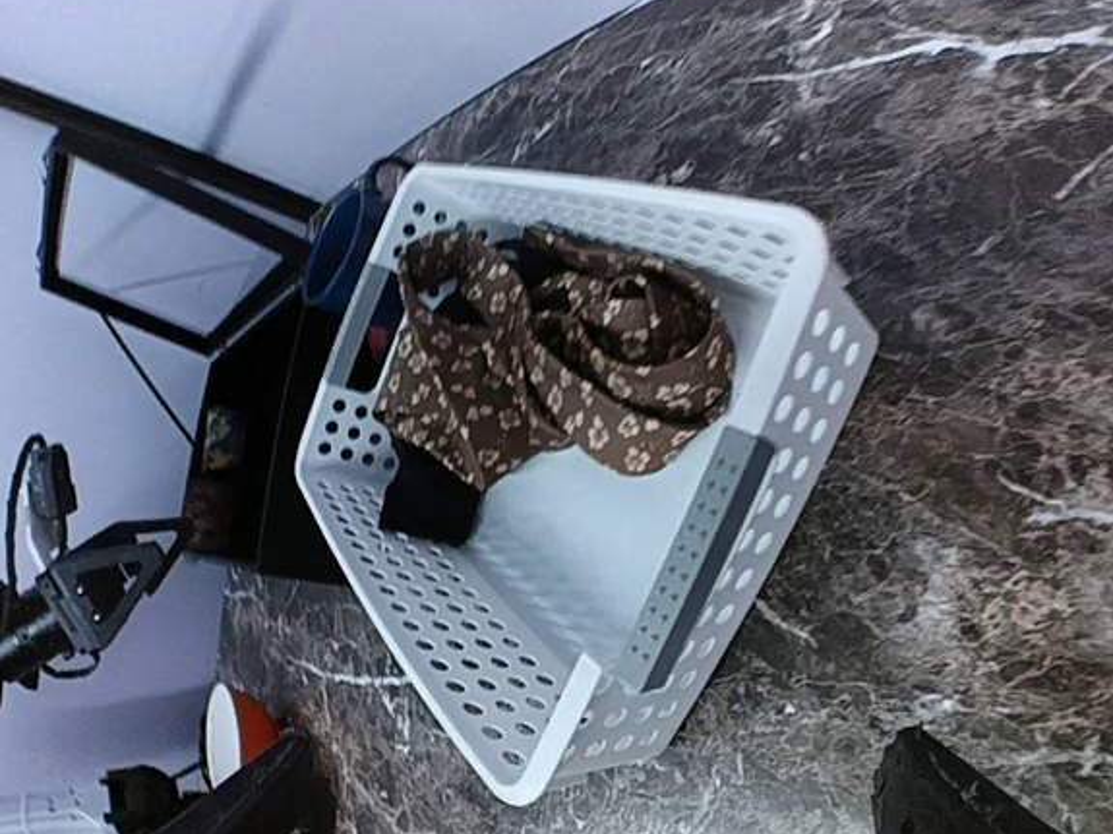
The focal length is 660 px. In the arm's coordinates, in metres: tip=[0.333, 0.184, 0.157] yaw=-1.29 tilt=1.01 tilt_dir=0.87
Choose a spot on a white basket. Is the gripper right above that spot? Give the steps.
White basket: at (562, 641)
Spot straight below the gripper: (897, 701)
Offset right in the image ≈ -0.163 m
Offset up in the image ≈ 0.030 m
Image right, in the arm's axes = (cos(yaw), sin(yaw)) = (cos(-1.29), sin(-1.29)) = (0.277, -0.961)
Image up, in the arm's axes = (-sin(yaw), cos(yaw)) = (0.961, 0.277)
Move = offset right × image right + offset up × image up = -0.163 × (0.277, -0.961) + 0.030 × (0.961, 0.277) = (-0.016, 0.165) m
Target = tip + move = (0.333, 0.184) + (-0.016, 0.165) = (0.317, 0.349) m
Distance to move = √((-0.016)² + 0.165²) = 0.166 m
Lined up (within 0.02 m)? 0.166 ≥ 0.02, so no
